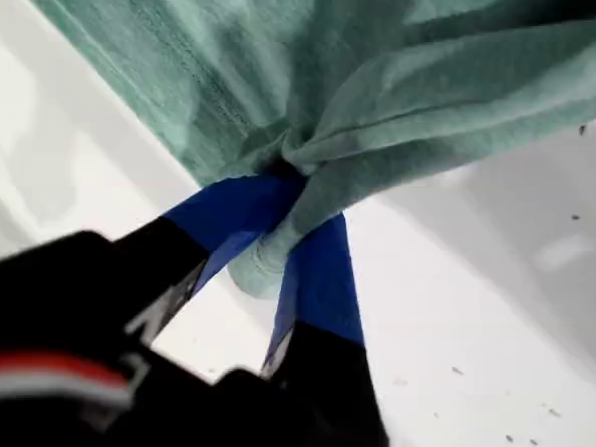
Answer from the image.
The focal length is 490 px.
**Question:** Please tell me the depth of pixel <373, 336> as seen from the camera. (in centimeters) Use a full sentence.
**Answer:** The distance between the lens and pixel <373, 336> is 20.0 cm.

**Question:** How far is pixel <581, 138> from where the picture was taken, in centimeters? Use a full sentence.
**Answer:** The camera is separated from pixel <581, 138> by 11.9 cm.

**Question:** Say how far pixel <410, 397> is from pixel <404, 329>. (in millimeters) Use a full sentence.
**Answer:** The distance of pixel <410, 397> from pixel <404, 329> is about 40 mm.

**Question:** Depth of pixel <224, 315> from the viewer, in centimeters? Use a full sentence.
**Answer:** The z-distance from the camera to pixel <224, 315> is 26.4 cm.

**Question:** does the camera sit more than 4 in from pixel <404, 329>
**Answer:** Yes.

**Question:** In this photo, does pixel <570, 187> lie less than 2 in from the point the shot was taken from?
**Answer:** No.

